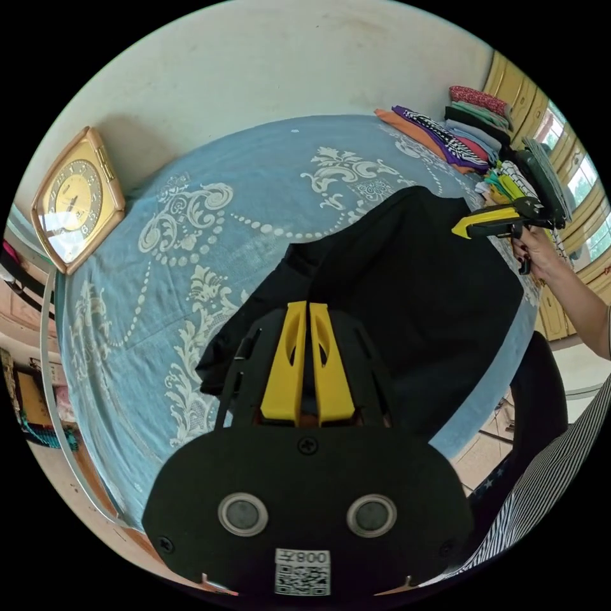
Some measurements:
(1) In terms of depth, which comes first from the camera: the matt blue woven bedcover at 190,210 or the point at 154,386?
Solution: point at 154,386
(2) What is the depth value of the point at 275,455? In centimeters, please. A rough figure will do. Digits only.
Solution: 4
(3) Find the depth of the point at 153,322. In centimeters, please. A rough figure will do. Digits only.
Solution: 33
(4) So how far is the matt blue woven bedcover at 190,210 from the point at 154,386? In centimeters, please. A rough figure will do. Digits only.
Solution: 48
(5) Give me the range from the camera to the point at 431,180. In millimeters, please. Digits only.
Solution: 478
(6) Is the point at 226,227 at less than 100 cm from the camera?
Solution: yes
